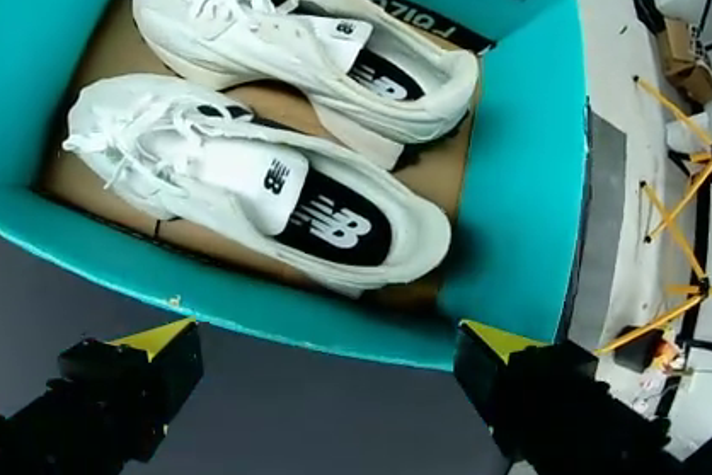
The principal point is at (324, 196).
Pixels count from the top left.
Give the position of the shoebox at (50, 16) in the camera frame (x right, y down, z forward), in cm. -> (-22.9, -14.7, 19.7)
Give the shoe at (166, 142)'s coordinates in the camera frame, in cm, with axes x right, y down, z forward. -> (-10.2, -3.3, 20.4)
